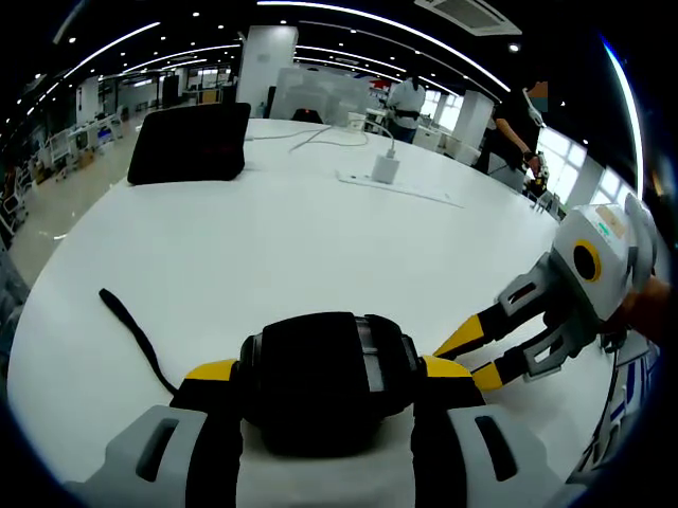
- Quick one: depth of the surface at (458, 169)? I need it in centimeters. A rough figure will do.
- 83 centimetres.
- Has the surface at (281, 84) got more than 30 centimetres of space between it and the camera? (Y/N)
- Y.
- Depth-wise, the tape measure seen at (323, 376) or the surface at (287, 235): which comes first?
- The tape measure seen at (323, 376).
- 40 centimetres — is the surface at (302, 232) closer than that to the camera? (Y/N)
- Y.
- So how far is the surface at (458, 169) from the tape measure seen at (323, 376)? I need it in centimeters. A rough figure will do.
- 104 centimetres.
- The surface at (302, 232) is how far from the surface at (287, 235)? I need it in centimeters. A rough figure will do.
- 2 centimetres.
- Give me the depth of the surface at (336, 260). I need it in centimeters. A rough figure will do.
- 24 centimetres.
